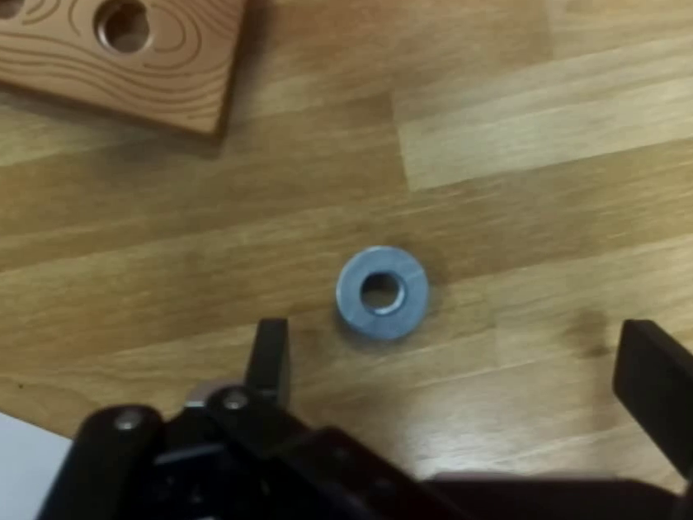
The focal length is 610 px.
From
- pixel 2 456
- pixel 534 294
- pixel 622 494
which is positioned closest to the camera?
pixel 622 494

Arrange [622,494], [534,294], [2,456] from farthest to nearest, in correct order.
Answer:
[534,294] → [2,456] → [622,494]

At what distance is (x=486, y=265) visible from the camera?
6.38 inches

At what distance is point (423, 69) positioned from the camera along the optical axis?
0.513 feet

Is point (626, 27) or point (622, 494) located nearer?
point (622, 494)

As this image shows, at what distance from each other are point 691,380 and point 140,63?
0.462 ft

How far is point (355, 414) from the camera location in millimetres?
163

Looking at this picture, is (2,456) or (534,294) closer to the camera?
(2,456)

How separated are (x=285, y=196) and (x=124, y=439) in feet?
0.248

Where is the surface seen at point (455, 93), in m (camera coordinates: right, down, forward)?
(0.028, -0.043, 0.158)

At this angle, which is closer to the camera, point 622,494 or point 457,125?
point 622,494

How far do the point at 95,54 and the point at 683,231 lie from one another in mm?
157

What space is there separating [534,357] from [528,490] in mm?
76

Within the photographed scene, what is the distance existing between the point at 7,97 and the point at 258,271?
0.247 ft

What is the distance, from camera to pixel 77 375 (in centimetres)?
15.6

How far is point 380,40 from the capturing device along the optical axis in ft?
0.509

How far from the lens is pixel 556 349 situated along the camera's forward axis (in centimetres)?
16.6

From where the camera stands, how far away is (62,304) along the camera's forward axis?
6.09 inches

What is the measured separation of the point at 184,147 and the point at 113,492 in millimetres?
91

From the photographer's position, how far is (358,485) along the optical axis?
0.085 m

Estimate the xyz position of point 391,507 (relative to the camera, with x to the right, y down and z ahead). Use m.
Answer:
(0.006, 0.033, 0.080)

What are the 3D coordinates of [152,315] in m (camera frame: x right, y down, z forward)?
(-0.050, 0.014, 0.157)

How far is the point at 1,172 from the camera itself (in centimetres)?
15.2
